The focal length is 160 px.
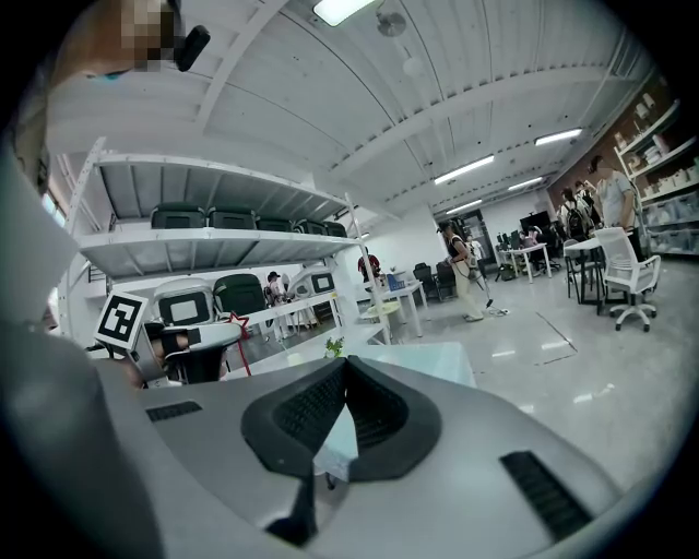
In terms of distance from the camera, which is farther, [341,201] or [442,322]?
[442,322]

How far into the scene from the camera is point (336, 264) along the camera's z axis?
194.3 cm

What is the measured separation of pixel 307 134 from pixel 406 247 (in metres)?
4.08

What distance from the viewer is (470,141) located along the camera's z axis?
204.8 centimetres

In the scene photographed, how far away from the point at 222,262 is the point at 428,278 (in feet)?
14.56

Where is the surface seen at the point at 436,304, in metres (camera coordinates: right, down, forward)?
(2.113, 0.663, 3.759)

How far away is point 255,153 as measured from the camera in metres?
1.49

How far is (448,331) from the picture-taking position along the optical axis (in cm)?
218.3

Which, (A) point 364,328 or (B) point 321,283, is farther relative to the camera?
(A) point 364,328

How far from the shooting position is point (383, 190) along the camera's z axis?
3.60m

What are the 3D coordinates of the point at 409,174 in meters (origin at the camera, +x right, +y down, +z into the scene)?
(1.252, -2.196, 3.079)

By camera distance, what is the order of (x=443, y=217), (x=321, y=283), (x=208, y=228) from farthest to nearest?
(x=443, y=217)
(x=321, y=283)
(x=208, y=228)

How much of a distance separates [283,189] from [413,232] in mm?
4451

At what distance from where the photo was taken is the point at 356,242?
1.55m

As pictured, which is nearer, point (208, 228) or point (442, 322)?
point (208, 228)

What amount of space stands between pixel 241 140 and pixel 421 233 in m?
4.74

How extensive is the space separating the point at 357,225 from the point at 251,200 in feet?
3.30

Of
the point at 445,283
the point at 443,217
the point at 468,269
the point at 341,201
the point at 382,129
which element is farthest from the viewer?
the point at 443,217

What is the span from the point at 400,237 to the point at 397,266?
36.84 inches

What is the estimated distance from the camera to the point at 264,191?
1079mm

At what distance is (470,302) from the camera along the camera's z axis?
2.24 meters

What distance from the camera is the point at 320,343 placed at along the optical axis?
1393mm

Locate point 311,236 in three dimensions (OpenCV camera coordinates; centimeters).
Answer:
(-26.8, -28.5, 111.8)
